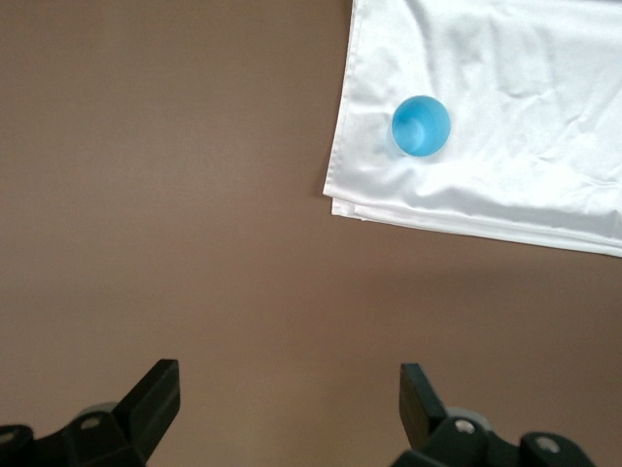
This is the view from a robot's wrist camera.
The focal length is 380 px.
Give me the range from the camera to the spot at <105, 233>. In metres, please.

The depth is 0.578 metres.

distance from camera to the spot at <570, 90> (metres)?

Looks like 0.539 metres.

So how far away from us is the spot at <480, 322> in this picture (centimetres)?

Maybe 58.6 centimetres.

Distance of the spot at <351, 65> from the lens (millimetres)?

Depth: 540 millimetres.

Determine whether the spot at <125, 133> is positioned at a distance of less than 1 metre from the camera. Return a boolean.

true

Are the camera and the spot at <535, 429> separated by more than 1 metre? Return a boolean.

false

